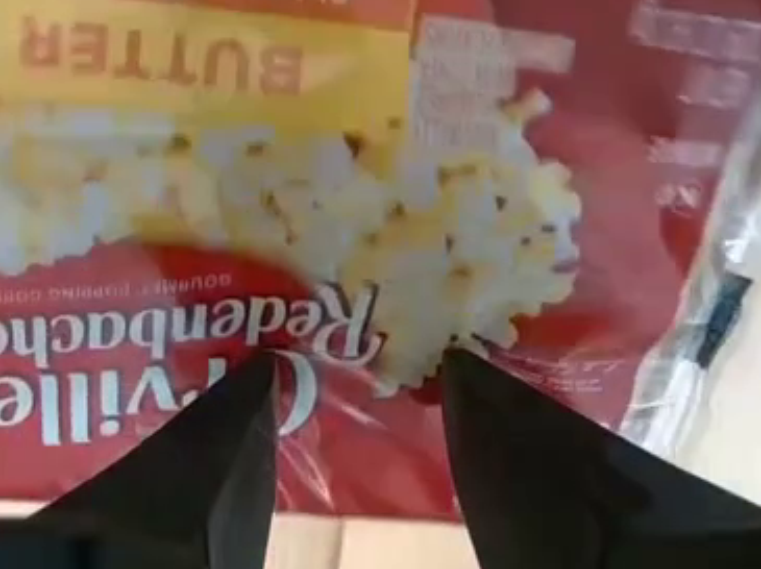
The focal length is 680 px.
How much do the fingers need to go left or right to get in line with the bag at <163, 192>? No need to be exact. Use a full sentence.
Seen from the wrist camera, the bag at <163, 192> is offset from the fingertips by 3 centimeters to the left.
